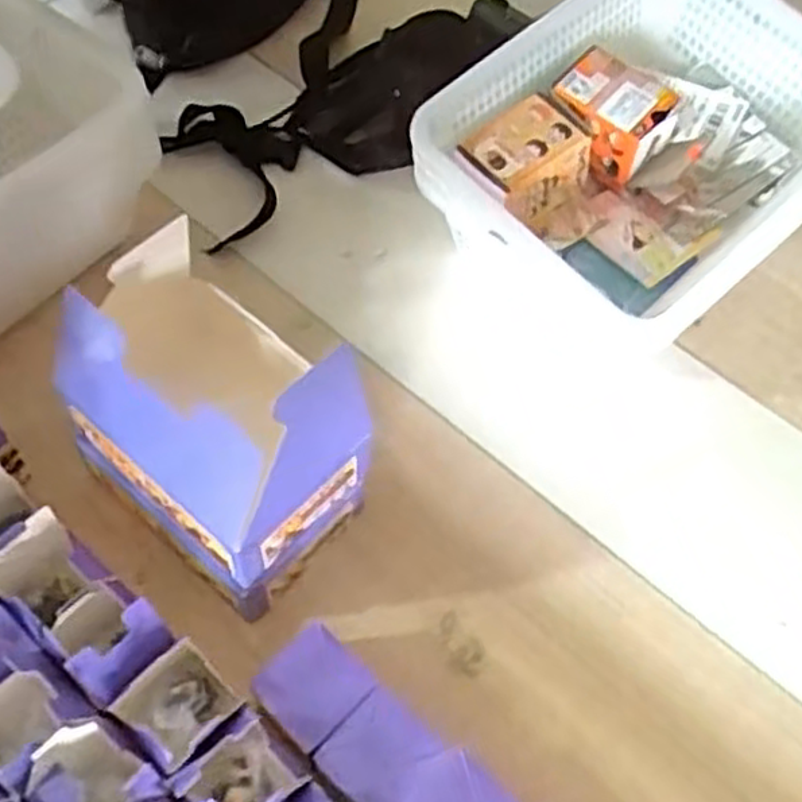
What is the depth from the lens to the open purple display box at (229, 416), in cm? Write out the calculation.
Edge pixels: (66, 291), (320, 545)
Physical size parallel to the image plane: about 24.6 cm
Apparent size = sqrt((320 - 66)^2 + (545 - 291)^2) = 359 px
Focal length: about 920 px
Distance = focal length * physical size / apparent size = 920 * 24.6 / 359 = 63.0 cm
